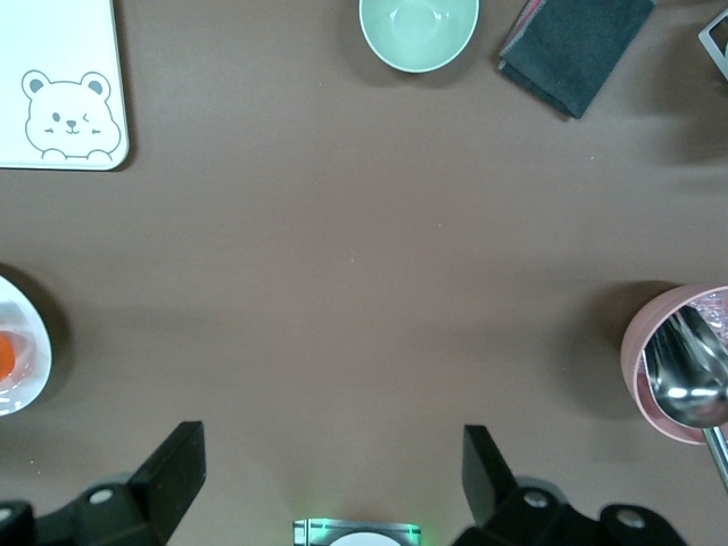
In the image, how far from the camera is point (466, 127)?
1.699 feet

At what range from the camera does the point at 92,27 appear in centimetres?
49.6

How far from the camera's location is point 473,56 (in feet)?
1.63

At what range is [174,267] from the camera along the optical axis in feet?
1.88

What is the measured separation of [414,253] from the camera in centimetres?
55.9

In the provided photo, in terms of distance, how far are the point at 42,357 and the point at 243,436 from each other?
28.8 cm

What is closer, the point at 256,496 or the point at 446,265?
the point at 446,265

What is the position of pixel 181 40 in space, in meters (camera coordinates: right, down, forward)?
(-0.213, -0.269, 0.500)

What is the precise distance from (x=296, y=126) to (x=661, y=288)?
1.654ft

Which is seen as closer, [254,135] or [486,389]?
[254,135]

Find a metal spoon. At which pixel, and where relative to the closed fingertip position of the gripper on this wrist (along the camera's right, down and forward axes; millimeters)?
(688,369), offset (399, 54, 361)

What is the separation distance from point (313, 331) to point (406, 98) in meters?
0.32

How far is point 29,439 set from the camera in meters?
0.65

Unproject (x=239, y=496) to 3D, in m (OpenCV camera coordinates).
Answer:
(-0.193, 0.336, 0.663)

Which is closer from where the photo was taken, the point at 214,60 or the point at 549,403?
the point at 214,60

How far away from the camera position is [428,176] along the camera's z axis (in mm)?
534

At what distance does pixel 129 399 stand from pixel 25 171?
0.33 m

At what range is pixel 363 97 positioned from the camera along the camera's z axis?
51.2 cm
